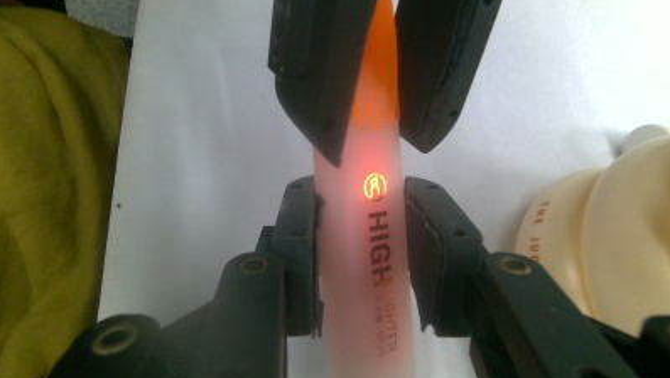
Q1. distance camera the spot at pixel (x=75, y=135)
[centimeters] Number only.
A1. 20.4

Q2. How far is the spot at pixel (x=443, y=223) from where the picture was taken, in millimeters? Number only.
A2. 73

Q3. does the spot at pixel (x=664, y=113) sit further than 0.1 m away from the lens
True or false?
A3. True

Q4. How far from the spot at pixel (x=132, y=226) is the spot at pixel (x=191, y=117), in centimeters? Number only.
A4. 4.7

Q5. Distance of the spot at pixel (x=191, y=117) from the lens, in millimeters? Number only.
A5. 141

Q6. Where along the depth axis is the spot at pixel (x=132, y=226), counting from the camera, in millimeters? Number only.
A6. 122

